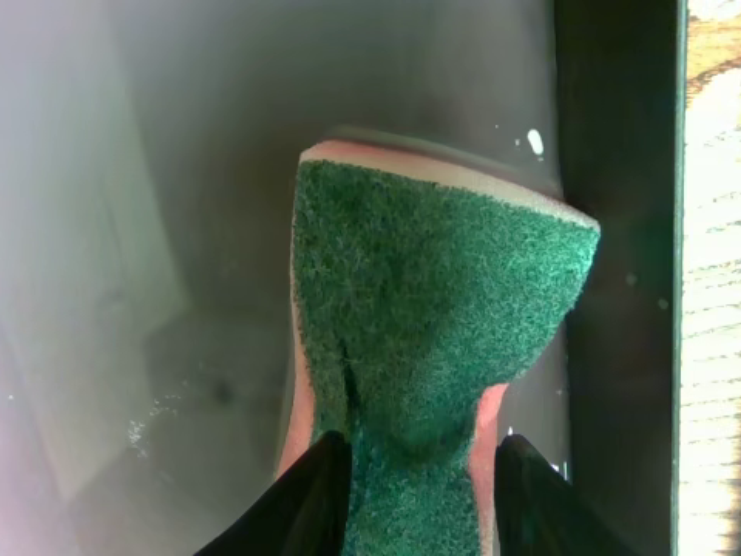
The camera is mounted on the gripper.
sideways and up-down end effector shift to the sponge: Right 0.4 cm / up 3.9 cm
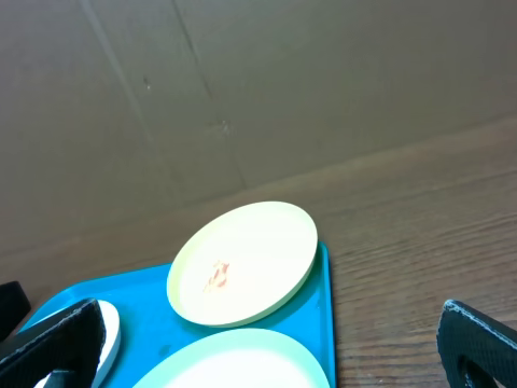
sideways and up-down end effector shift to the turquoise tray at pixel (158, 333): Left 12.2 cm / down 22.6 cm
